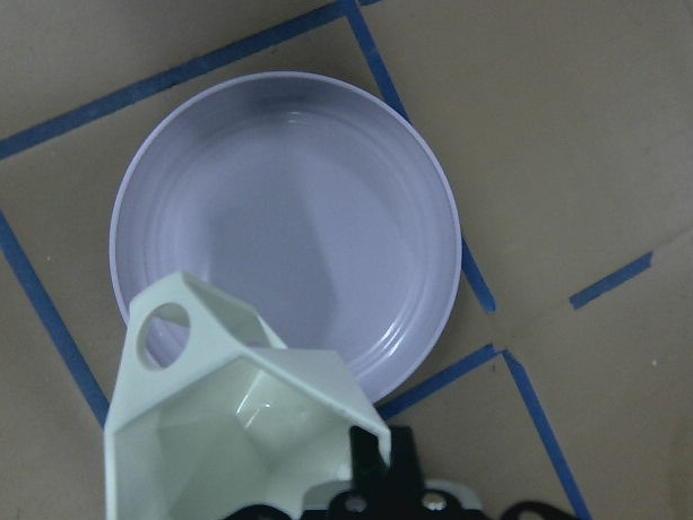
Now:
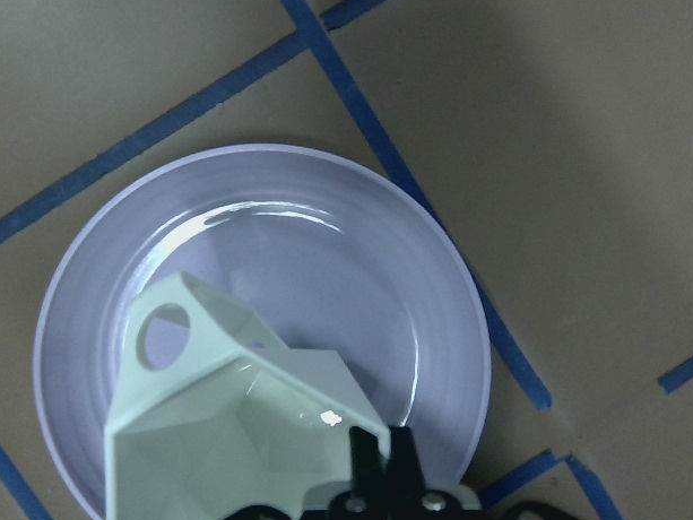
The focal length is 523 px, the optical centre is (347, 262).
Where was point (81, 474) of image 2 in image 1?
hidden
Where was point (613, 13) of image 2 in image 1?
[559, 29]
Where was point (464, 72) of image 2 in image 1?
[455, 53]
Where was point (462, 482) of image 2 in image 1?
[426, 364]
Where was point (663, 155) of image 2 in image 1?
[584, 135]
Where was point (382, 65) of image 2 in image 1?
[397, 37]
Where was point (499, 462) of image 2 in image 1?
[452, 351]
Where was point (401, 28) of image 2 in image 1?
[414, 13]
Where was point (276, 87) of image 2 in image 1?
[317, 40]
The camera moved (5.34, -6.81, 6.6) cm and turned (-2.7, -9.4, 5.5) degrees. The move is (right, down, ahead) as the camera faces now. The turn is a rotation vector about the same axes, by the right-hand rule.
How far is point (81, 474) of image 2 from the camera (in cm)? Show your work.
Match in image 1: hidden, so can't triangulate
Depth by eye ≈ 23.6 cm
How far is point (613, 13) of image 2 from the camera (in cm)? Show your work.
Match in image 1: (559, 29)
Lens distortion: small
Corrected for the turn = (559, 29) rotated by (2.7, 9.4, -5.5) degrees = (646, -48)
Shift in y = -48 − 13 = -61 px
Pixels from centre = -48 − 262 = -310 px
Depth = (focal length × move down − pixels from centre × move ahead) ÷ shift = (523 × (-6.81) − (-310) × 6.6) ÷ (-61) = (-3561.63 − (-2046)) ÷ (-61) = -1515.63 ÷ (-61) = 24.8 cm
